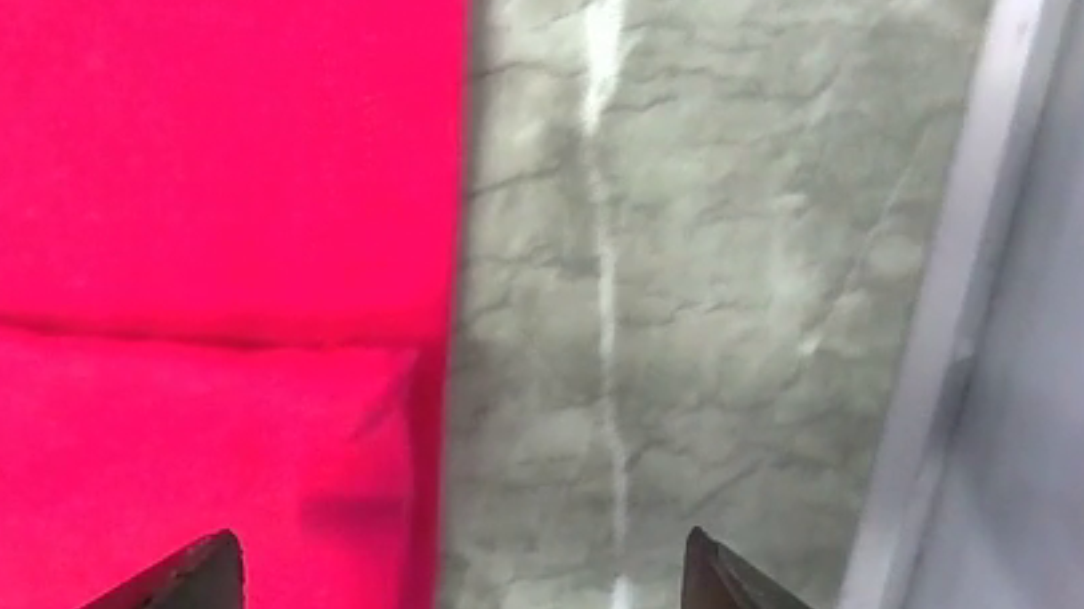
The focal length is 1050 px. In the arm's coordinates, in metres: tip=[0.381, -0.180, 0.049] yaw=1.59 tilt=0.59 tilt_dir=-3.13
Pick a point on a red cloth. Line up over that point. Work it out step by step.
Red cloth: at (89, 70)
Spot straight below the gripper: (464, 479)
Error right in the picture ≈ -0.058 m
Error up in the picture ≈ 0.068 m
Picture right, in the arm's axes = (cos(yaw), sin(yaw)) = (cos(1.59), sin(1.59)) = (-0.019, 1.000)
Picture up, in the arm's axes = (-sin(yaw), cos(yaw)) = (-1.000, -0.019)
Move = error right · picture right + error up · picture up = -0.058 · (-0.019, 1.000) + 0.068 · (-1.000, -0.019) = (-0.067, -0.059) m
Target = tip + move = (0.381, -0.180) + (-0.067, -0.059) = (0.314, -0.239) m
Length of the move = √((-0.067)² + (-0.059)²) = 0.089 m
Already lined up (within 0.02 m)? 0.089 ≥ 0.02, so no
